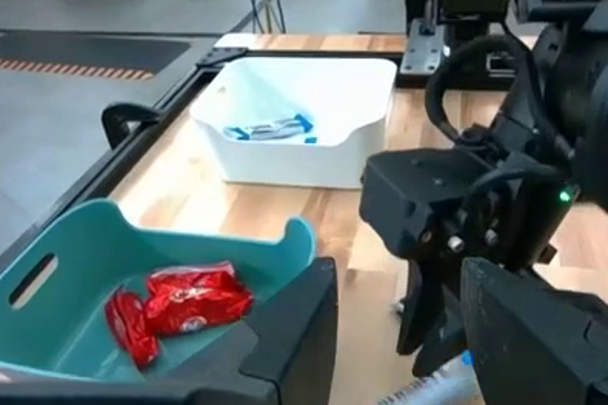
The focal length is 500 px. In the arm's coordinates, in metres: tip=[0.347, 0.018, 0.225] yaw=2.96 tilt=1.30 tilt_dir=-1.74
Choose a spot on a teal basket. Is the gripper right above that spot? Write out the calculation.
Teal basket: pixel (37, 334)
Spot straight below the gripper: below the image
Offset right in the image ~ -0.245 m
Offset up in the image ~ 0.146 m
Image right, in the arm's axes = (cos(yaw), sin(yaw)) = (cos(2.96), sin(2.96)) = (-0.984, 0.181)
Image up, in the arm's axes = (-sin(yaw), cos(yaw)) = (-0.181, -0.984)
Move = offset right * image right + offset up * image up = -0.245 * (-0.984, 0.181) + 0.146 * (-0.181, -0.984) = (0.215, -0.188) m
Target = tip + move = (0.347, 0.018) + (0.215, -0.188) = (0.562, -0.170) m
Distance to move = sqrt(0.215**2 + (-0.188)**2) = 0.286 m
Lined up (within 0.02 m)? 0.286 >= 0.02, so no
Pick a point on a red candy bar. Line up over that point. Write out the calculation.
Red candy bar: pixel (123, 308)
Spot straight below the gripper: below the image
Offset right in the image ~ -0.197 m
Offset up in the image ~ 0.175 m
Image right, in the arm's axes = (cos(yaw), sin(yaw)) = (cos(2.96), sin(2.96)) = (-0.984, 0.181)
Image up, in the arm's axes = (-sin(yaw), cos(yaw)) = (-0.181, -0.984)
Move = offset right * image right + offset up * image up = -0.197 * (-0.984, 0.181) + 0.175 * (-0.181, -0.984) = (0.162, -0.208) m
Target = tip + move = (0.347, 0.018) + (0.162, -0.208) = (0.509, -0.190) m
Distance to move = sqrt(0.162**2 + (-0.208)**2) = 0.264 m
Lined up before the move (within 0.02 m)? 0.264 >= 0.02, so no
